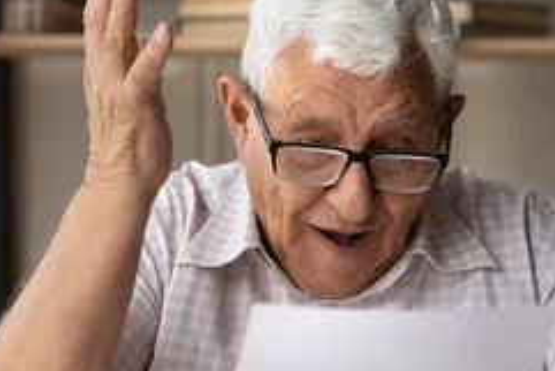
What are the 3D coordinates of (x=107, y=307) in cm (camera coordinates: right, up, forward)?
(-14, -10, 159)

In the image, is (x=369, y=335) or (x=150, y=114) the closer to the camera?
(x=369, y=335)

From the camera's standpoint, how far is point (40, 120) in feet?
10.3

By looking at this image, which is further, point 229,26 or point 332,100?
point 229,26

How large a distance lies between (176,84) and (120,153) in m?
1.57

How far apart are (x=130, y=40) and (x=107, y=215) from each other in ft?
0.49

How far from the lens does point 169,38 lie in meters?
1.53

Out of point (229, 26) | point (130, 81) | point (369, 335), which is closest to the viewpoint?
point (369, 335)

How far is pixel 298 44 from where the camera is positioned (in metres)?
1.71

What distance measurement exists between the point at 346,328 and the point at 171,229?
0.58m

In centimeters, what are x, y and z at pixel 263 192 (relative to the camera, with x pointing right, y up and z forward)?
(-1, -1, 178)

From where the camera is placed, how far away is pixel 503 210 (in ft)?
6.21

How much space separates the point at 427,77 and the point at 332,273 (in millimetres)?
214

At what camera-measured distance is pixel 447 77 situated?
69.0 inches

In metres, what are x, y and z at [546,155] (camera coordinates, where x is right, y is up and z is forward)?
(0.45, 0.05, 3.12)

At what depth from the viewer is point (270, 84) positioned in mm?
1727

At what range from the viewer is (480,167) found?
312 cm

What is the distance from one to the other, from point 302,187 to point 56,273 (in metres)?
0.26

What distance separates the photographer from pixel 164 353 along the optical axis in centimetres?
179

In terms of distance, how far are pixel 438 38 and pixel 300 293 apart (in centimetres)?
29

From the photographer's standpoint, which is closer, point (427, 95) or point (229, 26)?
point (427, 95)

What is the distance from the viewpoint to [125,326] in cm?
171

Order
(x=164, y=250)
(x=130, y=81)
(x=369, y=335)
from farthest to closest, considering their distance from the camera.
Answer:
(x=164, y=250), (x=130, y=81), (x=369, y=335)
